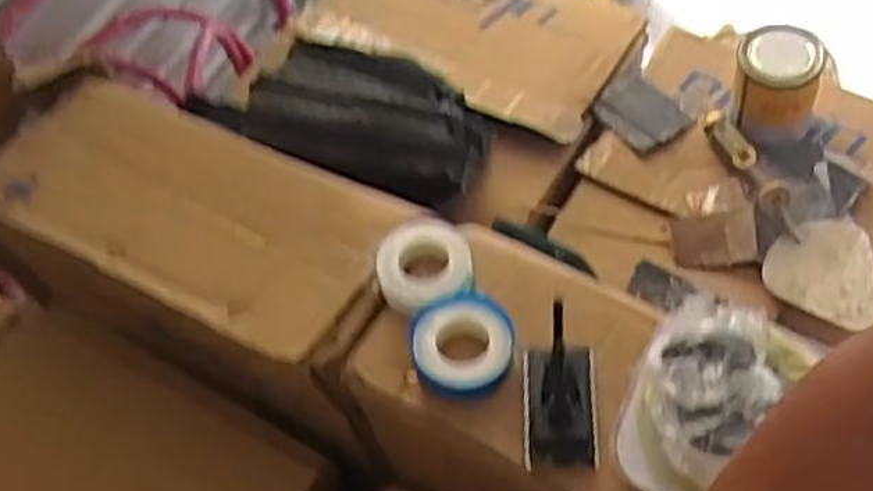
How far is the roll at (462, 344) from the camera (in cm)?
65.6
